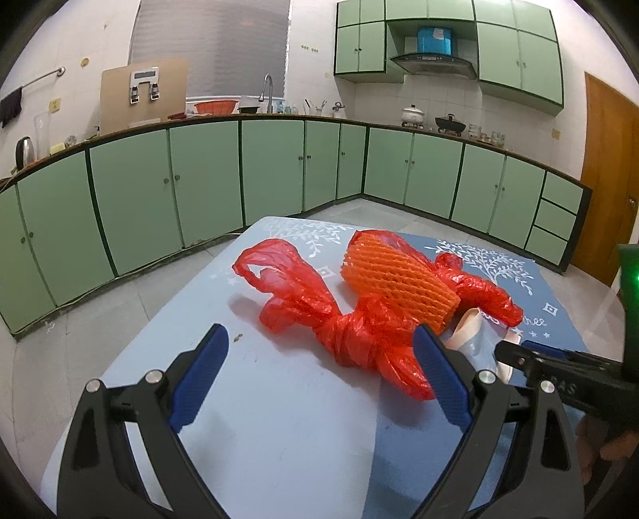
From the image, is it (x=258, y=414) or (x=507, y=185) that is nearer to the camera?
(x=258, y=414)

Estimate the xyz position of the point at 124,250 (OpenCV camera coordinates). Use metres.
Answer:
(-1.036, -0.066, 0.980)

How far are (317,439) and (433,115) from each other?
111.11 inches

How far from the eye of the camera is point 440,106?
197.4cm

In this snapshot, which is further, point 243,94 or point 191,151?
point 243,94

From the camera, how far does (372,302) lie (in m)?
0.178

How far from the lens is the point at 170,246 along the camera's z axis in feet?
3.945

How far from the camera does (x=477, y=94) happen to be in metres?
1.650

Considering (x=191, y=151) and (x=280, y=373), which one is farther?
(x=191, y=151)

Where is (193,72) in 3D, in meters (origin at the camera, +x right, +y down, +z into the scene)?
(-0.944, -1.388, 1.203)

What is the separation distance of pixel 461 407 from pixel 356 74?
9.533ft

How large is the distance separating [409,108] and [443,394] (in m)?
2.573

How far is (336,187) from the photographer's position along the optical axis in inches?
83.15

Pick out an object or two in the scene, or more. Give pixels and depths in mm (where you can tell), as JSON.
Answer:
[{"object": "brown door", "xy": [607, 179]}, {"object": "white curved paper strip", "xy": [467, 323], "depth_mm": 171}, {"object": "sink", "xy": [267, 95], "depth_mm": 1718}, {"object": "orange foam fruit net", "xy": [395, 275]}, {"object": "knotted red plastic bag", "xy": [352, 331], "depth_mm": 173}, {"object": "blue table", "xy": [279, 418], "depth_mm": 146}]

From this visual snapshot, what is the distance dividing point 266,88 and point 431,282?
215.5 cm

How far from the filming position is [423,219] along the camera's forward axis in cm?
206.7

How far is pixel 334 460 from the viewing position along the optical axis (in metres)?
0.120

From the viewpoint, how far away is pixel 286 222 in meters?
0.443
